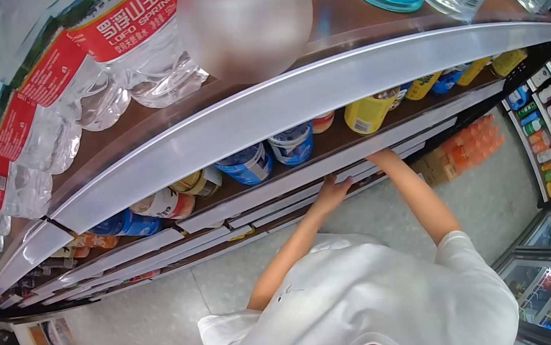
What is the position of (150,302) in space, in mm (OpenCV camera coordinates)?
(-922, 926, 1336)

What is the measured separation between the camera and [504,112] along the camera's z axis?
118.5cm

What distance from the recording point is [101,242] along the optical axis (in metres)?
0.368

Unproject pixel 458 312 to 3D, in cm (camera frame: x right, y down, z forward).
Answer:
(19.1, 15.2, 16.0)

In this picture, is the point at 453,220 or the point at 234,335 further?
the point at 453,220

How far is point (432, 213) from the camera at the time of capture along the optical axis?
36.1 cm

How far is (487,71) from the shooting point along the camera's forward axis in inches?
15.13

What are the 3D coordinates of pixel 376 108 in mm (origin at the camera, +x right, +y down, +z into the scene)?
(135, -87, 290)

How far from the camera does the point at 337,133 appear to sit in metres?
0.546

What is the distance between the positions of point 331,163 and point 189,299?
1.484 m

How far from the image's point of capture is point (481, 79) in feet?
1.265

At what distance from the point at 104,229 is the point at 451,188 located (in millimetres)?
1711

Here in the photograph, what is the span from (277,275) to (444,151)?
0.968 metres

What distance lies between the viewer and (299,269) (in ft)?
1.148

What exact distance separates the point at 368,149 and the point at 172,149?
0.358 metres

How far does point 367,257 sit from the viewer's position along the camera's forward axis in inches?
13.12

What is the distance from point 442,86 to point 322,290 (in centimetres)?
42.2

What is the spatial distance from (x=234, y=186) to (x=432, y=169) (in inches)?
41.59

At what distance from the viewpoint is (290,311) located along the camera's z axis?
259 millimetres
